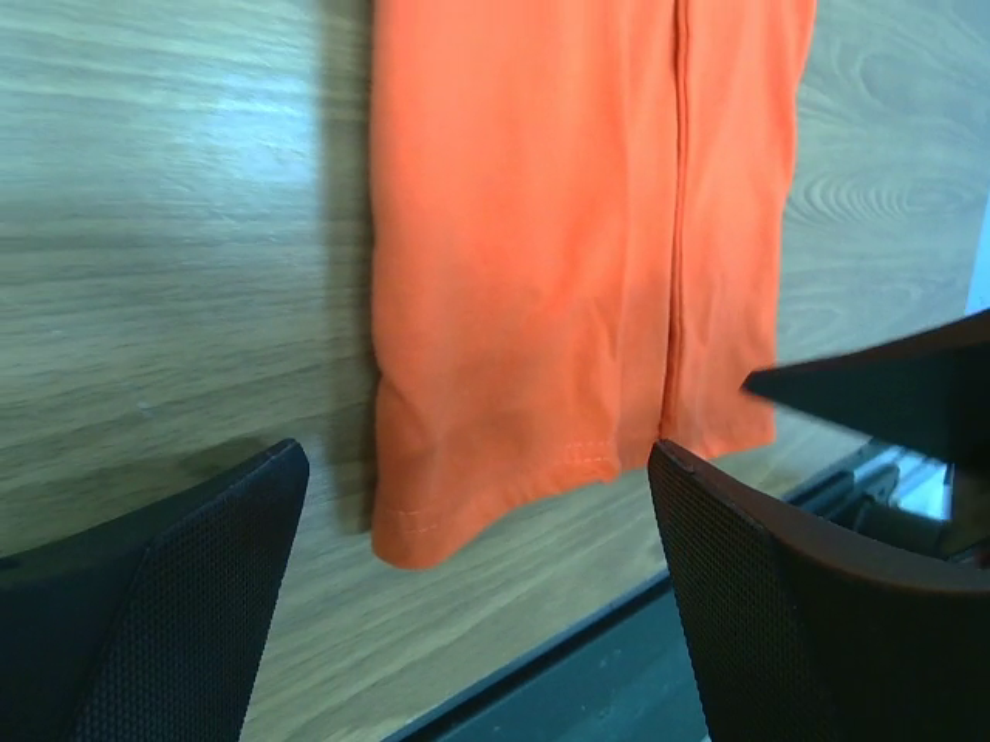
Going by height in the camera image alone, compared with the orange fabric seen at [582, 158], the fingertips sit lower.
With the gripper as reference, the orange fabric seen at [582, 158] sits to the right.
